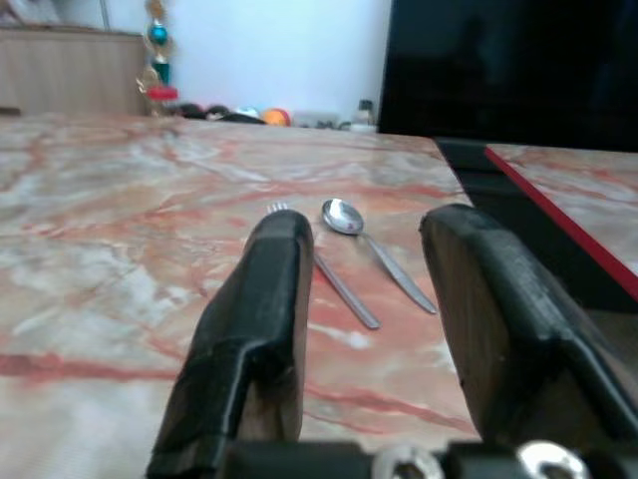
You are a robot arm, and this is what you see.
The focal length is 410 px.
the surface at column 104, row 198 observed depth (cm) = 45.6
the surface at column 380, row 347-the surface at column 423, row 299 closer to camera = surface at column 380, row 347
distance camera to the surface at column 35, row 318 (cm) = 26.1
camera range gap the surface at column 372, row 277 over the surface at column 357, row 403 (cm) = 11.4
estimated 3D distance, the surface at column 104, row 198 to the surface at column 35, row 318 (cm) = 22.7
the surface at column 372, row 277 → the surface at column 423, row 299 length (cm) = 4.6
